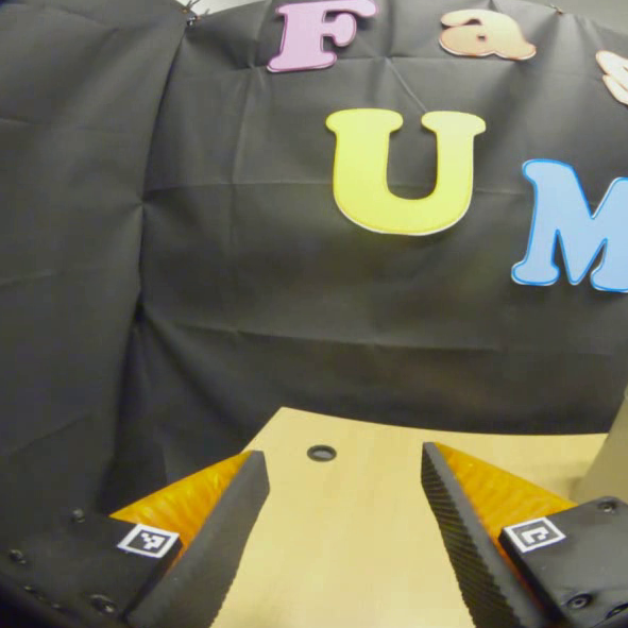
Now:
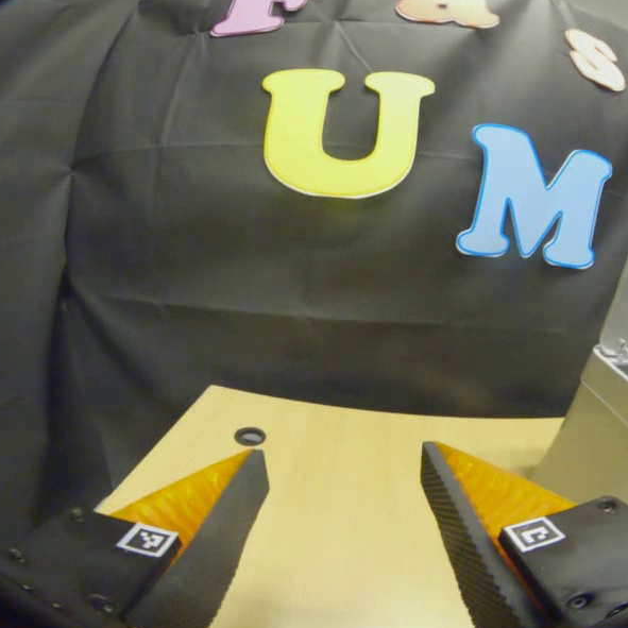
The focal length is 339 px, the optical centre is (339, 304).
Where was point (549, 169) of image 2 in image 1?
[594, 199]
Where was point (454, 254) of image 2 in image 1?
[509, 284]
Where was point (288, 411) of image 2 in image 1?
[356, 431]
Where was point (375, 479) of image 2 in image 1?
hidden
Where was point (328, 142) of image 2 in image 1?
[392, 182]
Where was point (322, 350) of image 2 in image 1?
[390, 374]
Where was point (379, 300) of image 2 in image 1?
[443, 328]
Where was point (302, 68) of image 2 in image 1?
[362, 108]
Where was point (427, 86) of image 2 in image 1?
[479, 125]
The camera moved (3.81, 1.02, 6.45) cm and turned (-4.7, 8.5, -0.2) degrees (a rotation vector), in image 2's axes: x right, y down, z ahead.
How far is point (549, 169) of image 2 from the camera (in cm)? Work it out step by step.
Same point in image 1: (594, 199)
Lens distortion: too large to triangulate
Depth ~ 62.2 cm
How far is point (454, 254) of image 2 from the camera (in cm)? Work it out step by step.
Same point in image 1: (509, 284)
Lens distortion: too large to triangulate
Depth ~ 68.6 cm
